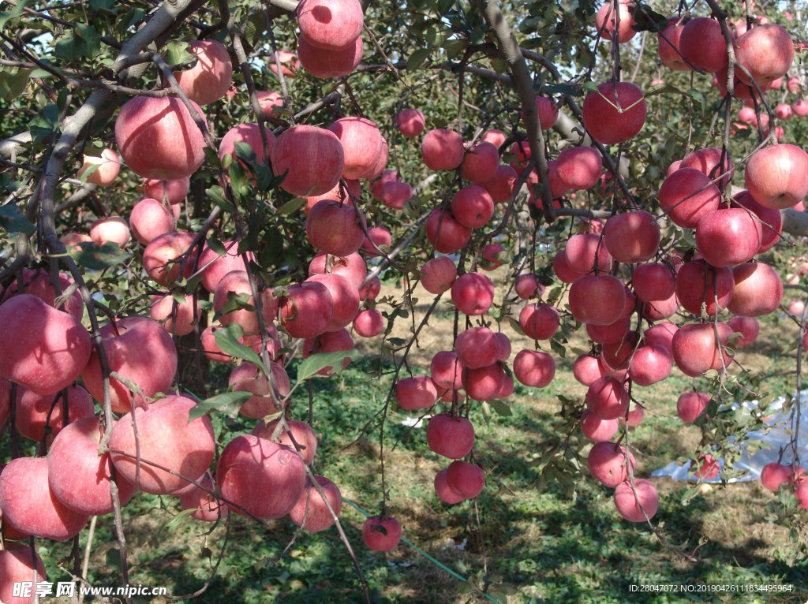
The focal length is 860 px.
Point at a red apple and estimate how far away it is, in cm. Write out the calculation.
Location: (162, 445)
Edge pixels: (111, 460), (212, 431)
Span in the image = sqrt((212 - 111)**2 + (460 - 431)**2) = 105 px
Real span ~ 8.7 cm
Depth = focal length * real span / span in the image = 860 * 8.7 / 105 = 71.3 cm
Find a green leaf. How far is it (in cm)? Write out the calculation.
Location: (324, 363)
Edge pixels: (297, 371), (358, 351)
Span in the image = sqrt((358 - 297)**2 + (371 - 351)**2) = 64 px
Real span ~ 5.4 cm
Depth = focal length * real span / span in the image = 860 * 5.4 / 64 = 72.6 cm
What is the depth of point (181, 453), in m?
0.72
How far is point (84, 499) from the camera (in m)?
0.71
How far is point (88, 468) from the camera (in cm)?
69.9
